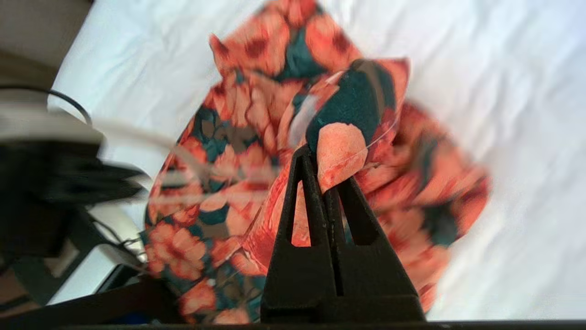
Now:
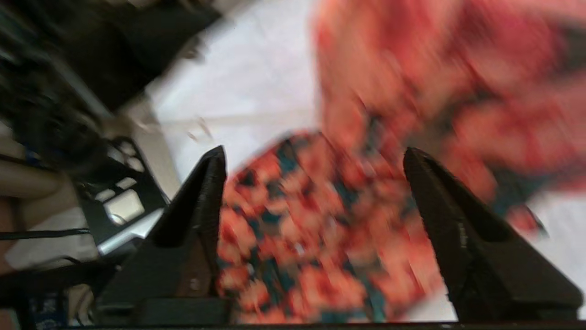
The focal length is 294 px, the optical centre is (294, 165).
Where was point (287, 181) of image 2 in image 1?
[220, 166]
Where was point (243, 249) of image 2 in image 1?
[196, 260]
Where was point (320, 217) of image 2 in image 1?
[265, 196]
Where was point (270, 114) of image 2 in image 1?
[177, 92]
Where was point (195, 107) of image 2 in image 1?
[96, 115]
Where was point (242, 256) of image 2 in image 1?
[199, 269]
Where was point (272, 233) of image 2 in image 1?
[221, 233]
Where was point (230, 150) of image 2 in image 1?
[149, 151]
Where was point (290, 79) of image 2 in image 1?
[185, 39]
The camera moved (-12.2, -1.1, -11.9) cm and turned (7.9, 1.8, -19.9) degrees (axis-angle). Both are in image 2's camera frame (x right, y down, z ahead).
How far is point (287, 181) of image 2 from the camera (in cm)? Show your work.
In image 1: (220, 166)
Lens distortion: small
With the camera's turn undone = (220, 166) rotated by (-7.9, -1.8, 19.9) degrees = (207, 179)
Parallax in x = 207 - 287 = -80 px
Pixels from centre = 207 - 294 = -87 px
Depth = (focal length * move right - pixels from centre * move ahead) / parallax = (294 * (-12.2) - (-87) * (-11.9)) / (-80) = (-3586.8 - 1035.3) / (-80) = -4622.1 / (-80) = 57.8 cm
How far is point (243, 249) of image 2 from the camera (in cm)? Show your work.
In image 1: (196, 260)
Lens distortion: small
With the camera's turn undone = (196, 260) rotated by (-7.9, -1.8, 19.9) degrees = (145, 264)
Parallax in x = 145 - 243 = -98 px
Pixels from centre = 145 - 294 = -149 px
Depth = (focal length * move right - pixels from centre * move ahead) / parallax = (294 * (-12.2) - (-149) * (-11.9)) / (-98) = (-3586.8 - 1773.1) / (-98) = -5359.9 / (-98) = 54.7 cm
